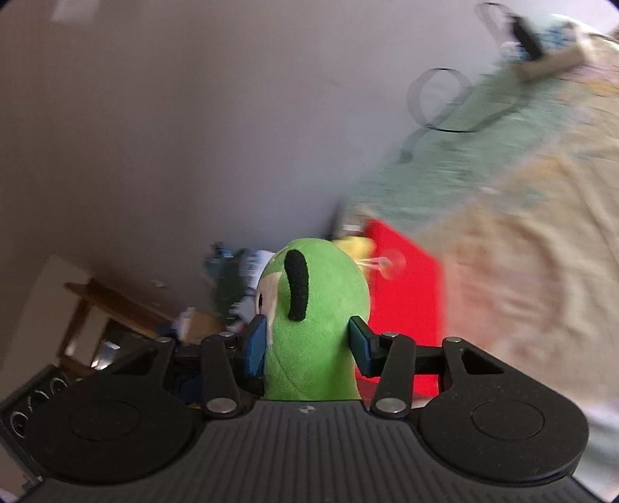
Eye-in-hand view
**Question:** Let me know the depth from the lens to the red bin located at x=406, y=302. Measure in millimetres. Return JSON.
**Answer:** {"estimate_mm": 304}

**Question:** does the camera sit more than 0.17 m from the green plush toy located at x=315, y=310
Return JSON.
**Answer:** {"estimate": false}

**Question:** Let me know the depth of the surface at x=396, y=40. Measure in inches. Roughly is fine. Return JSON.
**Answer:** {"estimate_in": 18}

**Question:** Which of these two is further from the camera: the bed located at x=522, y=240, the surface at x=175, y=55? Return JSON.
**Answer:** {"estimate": "surface at x=175, y=55"}

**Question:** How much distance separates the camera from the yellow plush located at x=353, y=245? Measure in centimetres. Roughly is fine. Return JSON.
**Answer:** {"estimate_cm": 31}

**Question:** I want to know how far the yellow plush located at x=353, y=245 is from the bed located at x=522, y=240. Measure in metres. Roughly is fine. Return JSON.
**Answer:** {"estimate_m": 0.20}

